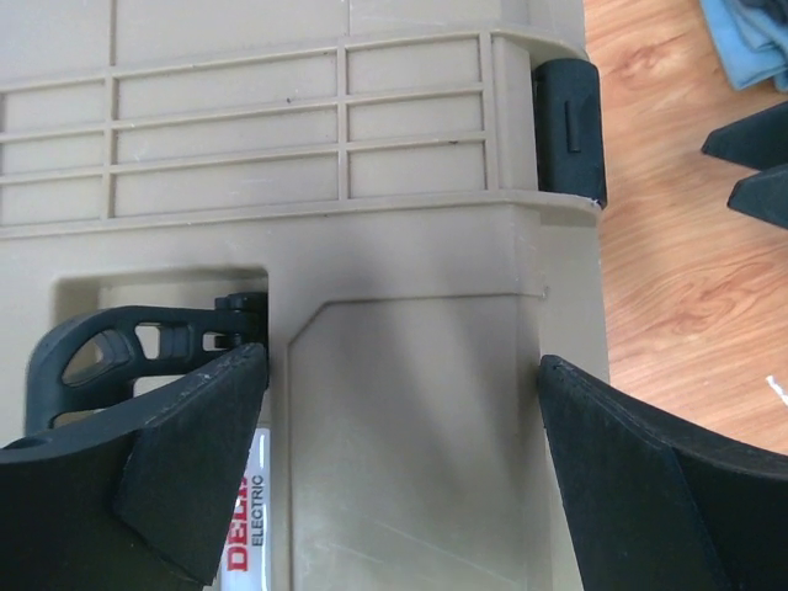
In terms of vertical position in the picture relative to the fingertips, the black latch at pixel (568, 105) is further up.
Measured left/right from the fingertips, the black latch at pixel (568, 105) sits 56 mm to the right.
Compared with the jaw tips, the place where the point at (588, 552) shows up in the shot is lower.
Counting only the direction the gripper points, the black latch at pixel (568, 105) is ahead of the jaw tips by 75 mm.
